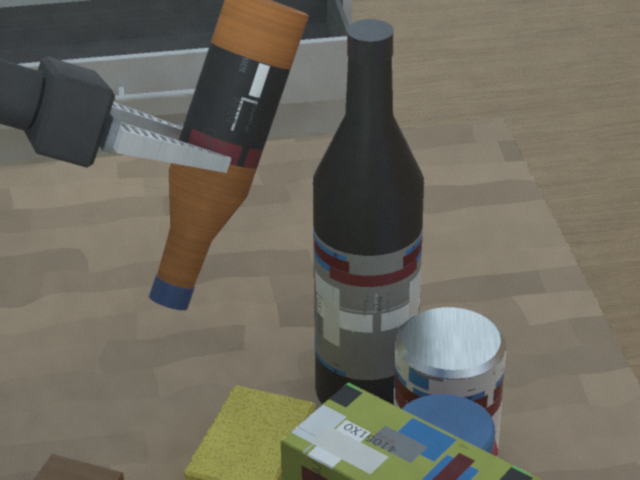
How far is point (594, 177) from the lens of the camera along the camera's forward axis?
309.4 centimetres

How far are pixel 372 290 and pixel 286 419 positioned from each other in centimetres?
11.2

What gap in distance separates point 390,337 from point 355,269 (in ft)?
0.218

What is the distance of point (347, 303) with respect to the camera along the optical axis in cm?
109.8

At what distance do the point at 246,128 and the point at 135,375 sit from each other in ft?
0.721

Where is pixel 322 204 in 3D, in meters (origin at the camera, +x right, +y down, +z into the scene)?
(0.002, -0.024, 1.066)

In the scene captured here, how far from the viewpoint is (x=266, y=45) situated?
110.1cm

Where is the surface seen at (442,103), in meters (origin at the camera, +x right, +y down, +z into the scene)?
(0.257, -0.286, 3.326)

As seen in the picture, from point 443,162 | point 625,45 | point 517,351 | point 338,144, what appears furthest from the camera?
point 625,45

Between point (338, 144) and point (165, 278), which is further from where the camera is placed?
point (165, 278)

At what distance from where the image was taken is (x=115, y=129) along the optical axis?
1.065 m

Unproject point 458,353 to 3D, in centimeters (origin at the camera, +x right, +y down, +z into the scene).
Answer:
(9.2, 7.5, 104.9)

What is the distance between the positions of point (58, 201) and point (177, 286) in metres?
0.284

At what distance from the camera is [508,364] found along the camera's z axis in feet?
3.967

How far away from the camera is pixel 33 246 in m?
1.339

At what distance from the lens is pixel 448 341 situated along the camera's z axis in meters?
1.059

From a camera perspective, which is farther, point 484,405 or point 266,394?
point 266,394

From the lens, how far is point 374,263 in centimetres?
107.4

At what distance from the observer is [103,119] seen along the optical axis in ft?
3.516

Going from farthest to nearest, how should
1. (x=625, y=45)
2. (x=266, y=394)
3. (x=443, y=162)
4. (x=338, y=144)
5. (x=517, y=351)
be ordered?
(x=625, y=45)
(x=443, y=162)
(x=517, y=351)
(x=266, y=394)
(x=338, y=144)

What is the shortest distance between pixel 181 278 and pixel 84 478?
0.166 m

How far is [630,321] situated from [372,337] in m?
1.694

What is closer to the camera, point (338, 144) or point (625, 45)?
point (338, 144)
